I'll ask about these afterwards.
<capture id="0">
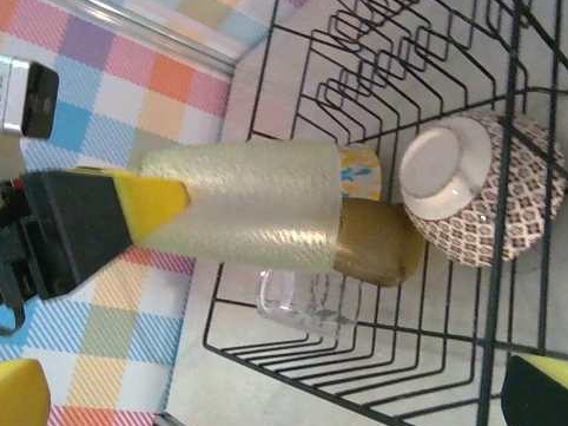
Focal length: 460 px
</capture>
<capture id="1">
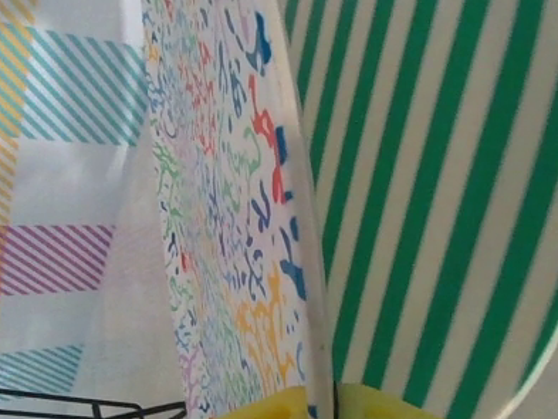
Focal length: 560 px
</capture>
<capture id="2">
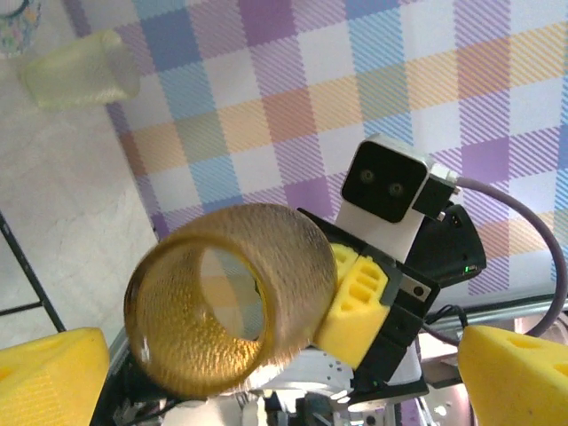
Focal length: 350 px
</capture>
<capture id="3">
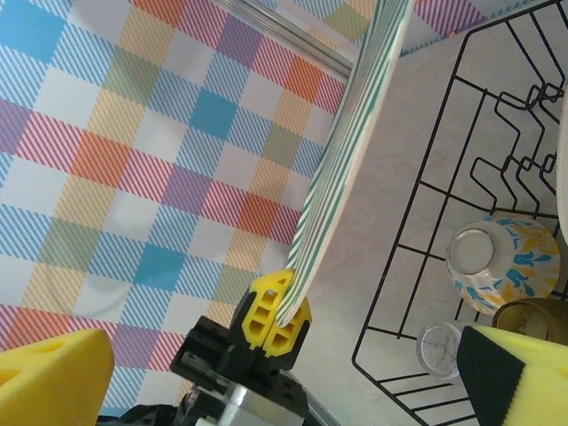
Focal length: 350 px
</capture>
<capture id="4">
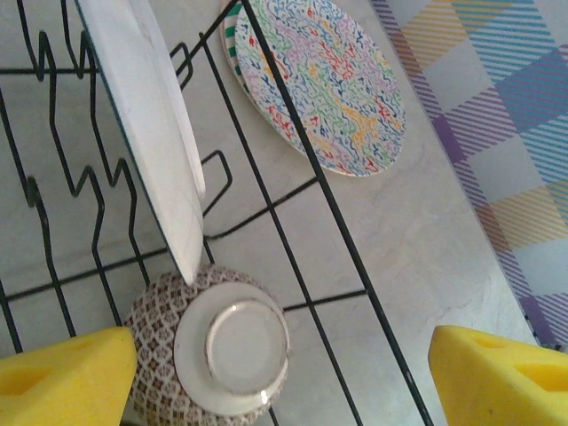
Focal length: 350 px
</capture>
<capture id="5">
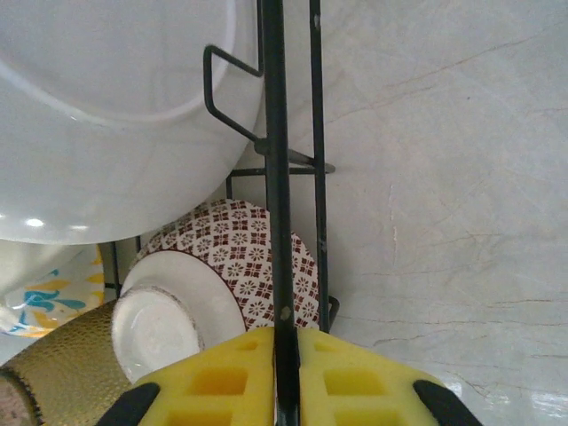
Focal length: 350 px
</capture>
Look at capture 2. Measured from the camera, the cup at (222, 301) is 12.7 cm away.
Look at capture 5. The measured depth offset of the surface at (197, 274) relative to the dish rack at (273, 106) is 7.8 cm.
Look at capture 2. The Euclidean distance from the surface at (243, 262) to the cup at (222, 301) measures 3.6 cm.
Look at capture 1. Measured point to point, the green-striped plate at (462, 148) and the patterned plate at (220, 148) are 7.2 cm apart.
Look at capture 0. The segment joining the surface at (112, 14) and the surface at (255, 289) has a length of 62.6 cm.
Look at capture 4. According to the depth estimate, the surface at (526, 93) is 51.9 cm from the camera.
